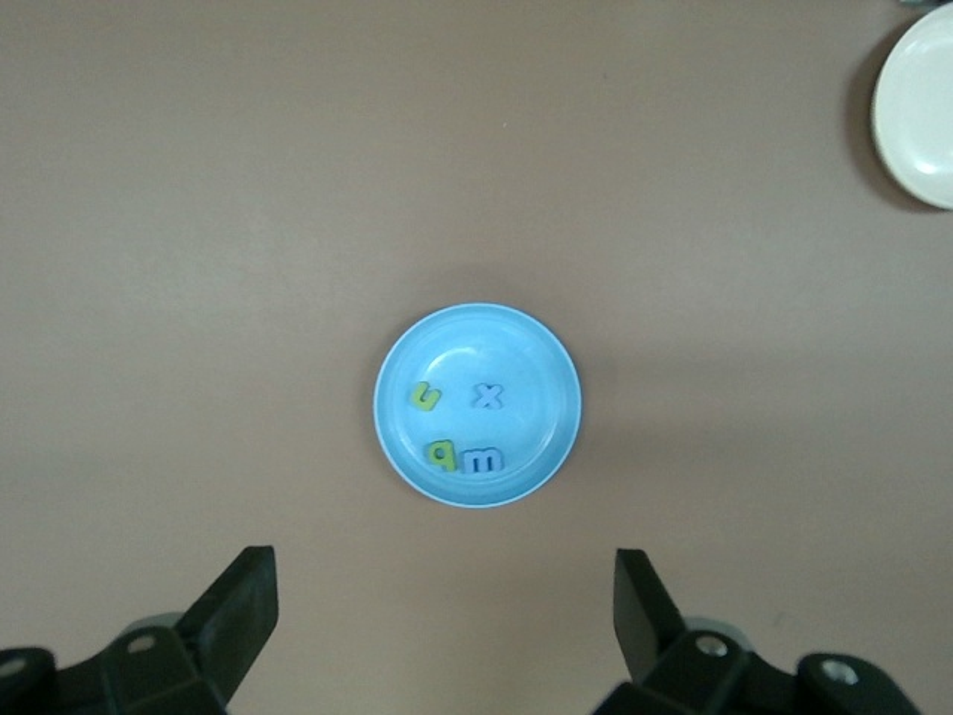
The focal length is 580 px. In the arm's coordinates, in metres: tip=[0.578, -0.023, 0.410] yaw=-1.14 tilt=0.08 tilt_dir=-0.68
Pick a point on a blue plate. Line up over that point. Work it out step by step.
Blue plate: at (524, 352)
Going straight down, the gripper lands at: (440, 406)
Error right in the picture: about 0.086 m
Error up in the picture: about 0.052 m
Picture right, in the arm's axes = (cos(yaw), sin(yaw)) = (cos(-1.14), sin(-1.14)) = (0.418, -0.909)
Picture up, in the arm's axes = (-sin(yaw), cos(yaw)) = (0.909, 0.418)
Move = error right * picture right + error up * picture up = 0.086 * (0.418, -0.909) + 0.052 * (0.909, 0.418) = (0.083, -0.056) m
New position = tip + move = (0.578, -0.023) + (0.083, -0.056) = (0.661, -0.079) m
Distance to move = sqrt(0.083^2 + (-0.056)^2) = 0.100 m
Lined up before the move (within 0.02 m)? 0.100 >= 0.02, so no
